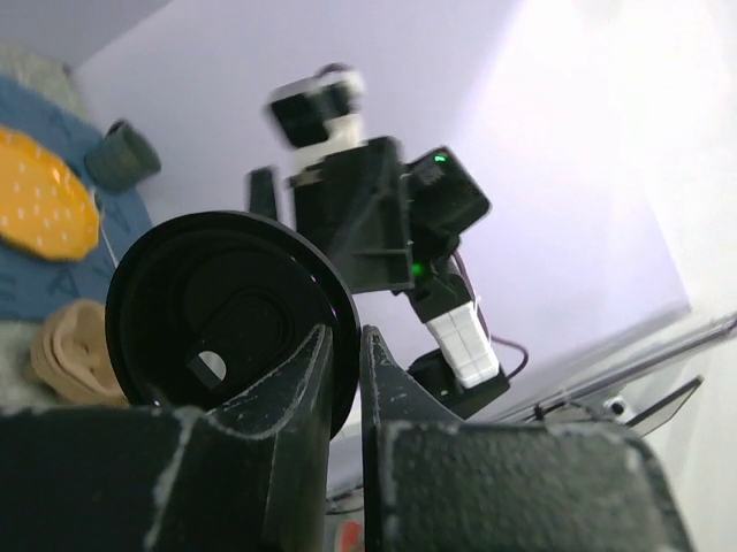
Operator: Which sits further from the lens, the point at (82, 102) or the disc at (219, 322)?
Robot: the point at (82, 102)
Operator: Depth estimate for the point at (640, 401), please.
Robot: ~90.8 cm
Operator: Distance of the point at (152, 315) from the lens?
Robot: ~16.3 cm
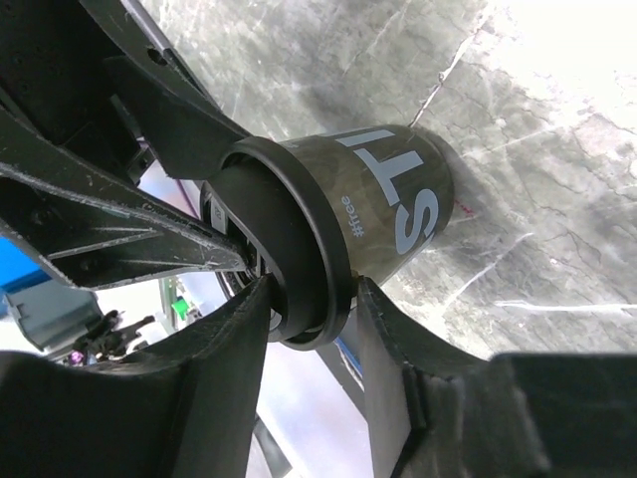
Operator: Which sits further from the lens, the cup at (398, 199) or the point at (550, 334)?
Robot: the point at (550, 334)
Operator: Depth estimate for the point at (116, 15), please.
Robot: ~16.8 cm
Operator: Distance of the point at (473, 179) from the lens?
Robot: ~18.6 cm
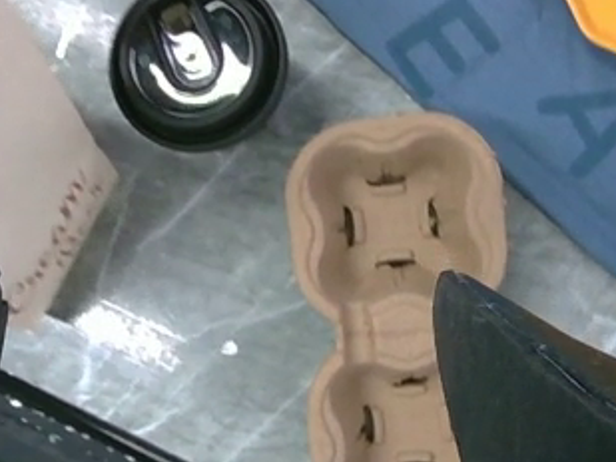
Operator: Which sits further from the lens, the point at (46, 457) or the cardboard cup carrier at (397, 321)?
Robot: the point at (46, 457)
Operator: Depth estimate for the point at (365, 385), please.
Robot: ~43.0 cm
Operator: Distance of the point at (2, 156) from the lens?
Robot: ~32.1 cm
